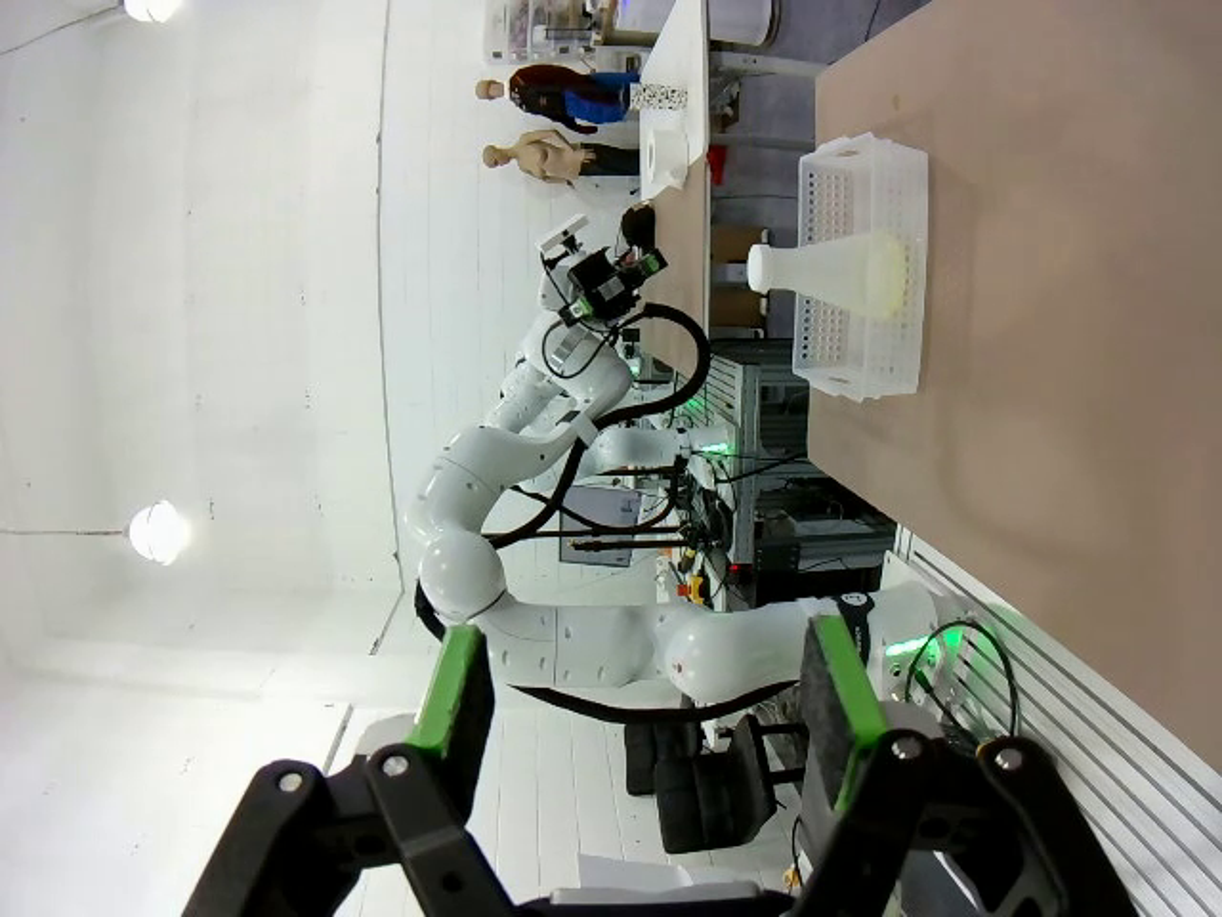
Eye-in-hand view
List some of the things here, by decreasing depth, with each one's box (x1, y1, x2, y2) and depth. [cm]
black office chair: [653, 714, 806, 854]; 245.4 cm
white plastic basket: [792, 134, 928, 401]; 77.5 cm
white plastic bottle: [747, 231, 907, 319]; 65.9 cm

